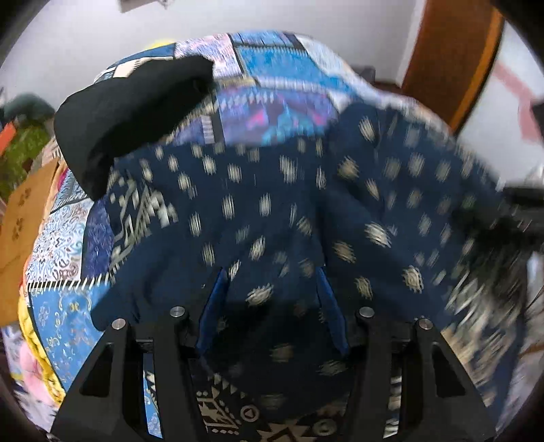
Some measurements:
**Camera-to-spot at (211,79) range?**
257mm

**Of the spot at (238,353) and the spot at (398,79), is the latter farther from the camera? Return a boolean.**
True

**How far does the camera sit from the spot at (339,69)?**
477mm

**How far away does the spot at (217,289) sit from the point where this was shot?**
93mm

**Check: the spot at (189,377) nearer than 20mm to camera? Return a boolean.**
False

**Is the spot at (113,168) more distant from the camera than 74mm? Return a boolean.**
True

**What is the true 3D distance from the spot at (211,79) to the spot at (398,79)?**
2205mm

**Can you estimate how far the spot at (238,353) is from the spot at (113,168)?**
210mm

